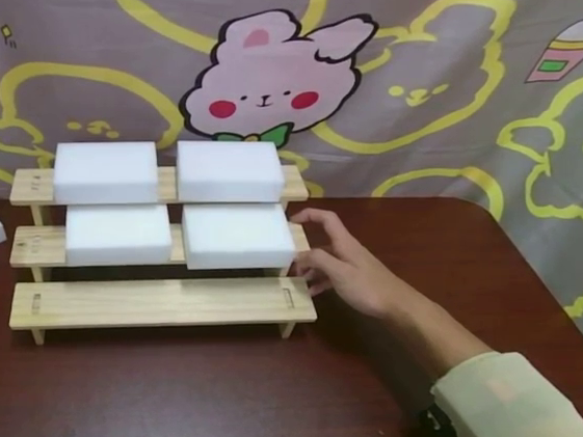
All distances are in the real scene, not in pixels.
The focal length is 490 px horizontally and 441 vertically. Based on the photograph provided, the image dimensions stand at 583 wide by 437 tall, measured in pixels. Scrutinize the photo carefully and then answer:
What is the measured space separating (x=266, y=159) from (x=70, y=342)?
11.40 inches

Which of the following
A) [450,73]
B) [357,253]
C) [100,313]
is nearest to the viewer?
[100,313]

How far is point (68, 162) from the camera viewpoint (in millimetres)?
443

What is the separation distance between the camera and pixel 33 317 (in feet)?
1.389

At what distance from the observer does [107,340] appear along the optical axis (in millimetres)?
470

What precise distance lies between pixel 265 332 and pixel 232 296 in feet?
0.205

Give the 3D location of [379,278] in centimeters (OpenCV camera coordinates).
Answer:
(7.5, 6.1, 48.1)

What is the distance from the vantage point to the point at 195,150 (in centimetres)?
49.9

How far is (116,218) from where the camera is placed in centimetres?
45.0

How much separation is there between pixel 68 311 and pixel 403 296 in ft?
1.010

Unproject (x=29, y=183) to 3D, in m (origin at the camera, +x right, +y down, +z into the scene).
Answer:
(-0.260, -0.041, 0.451)

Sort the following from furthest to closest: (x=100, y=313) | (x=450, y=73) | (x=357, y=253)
(x=450, y=73) → (x=357, y=253) → (x=100, y=313)

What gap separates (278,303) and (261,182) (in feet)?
0.446

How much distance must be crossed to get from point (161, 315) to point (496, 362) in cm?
27.3

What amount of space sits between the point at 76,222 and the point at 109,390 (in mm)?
184

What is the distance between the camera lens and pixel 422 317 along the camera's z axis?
18.18 inches

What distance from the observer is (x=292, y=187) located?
52.6cm

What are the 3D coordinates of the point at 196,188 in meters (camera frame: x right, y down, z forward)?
(-0.093, -0.033, 0.488)

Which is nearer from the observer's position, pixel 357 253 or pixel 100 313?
pixel 100 313

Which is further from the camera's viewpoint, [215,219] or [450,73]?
[450,73]

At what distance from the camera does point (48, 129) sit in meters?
0.504

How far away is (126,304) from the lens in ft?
1.509
